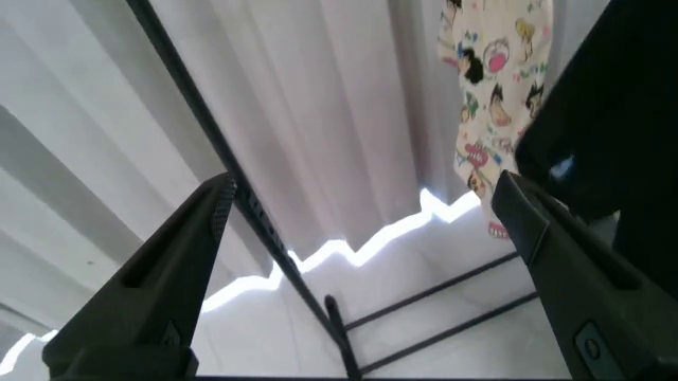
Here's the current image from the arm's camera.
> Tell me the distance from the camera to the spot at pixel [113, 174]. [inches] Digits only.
36.4
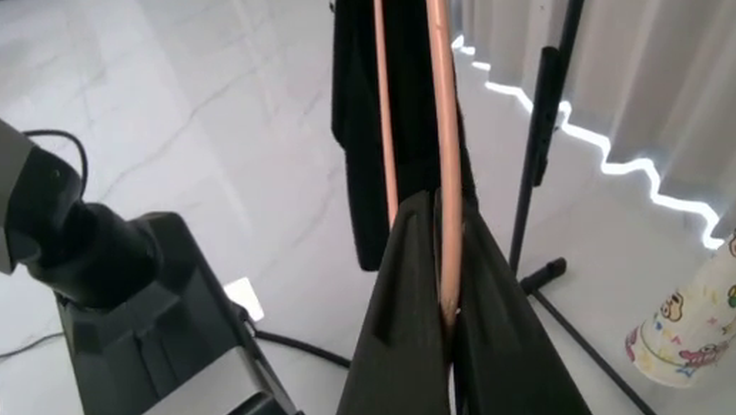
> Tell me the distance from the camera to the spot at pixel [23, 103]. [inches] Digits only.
86.3
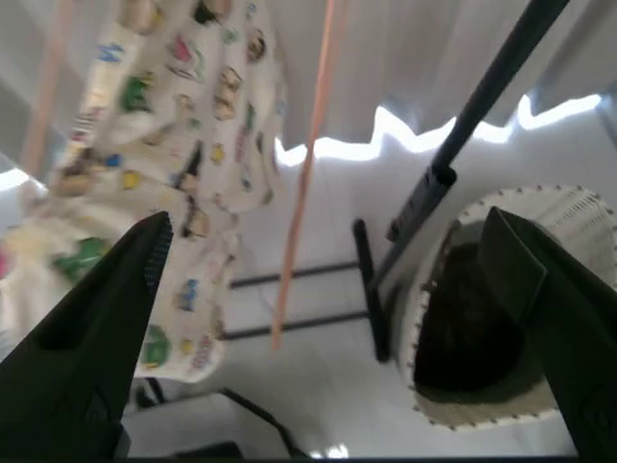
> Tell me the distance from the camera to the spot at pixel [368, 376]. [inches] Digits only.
44.5
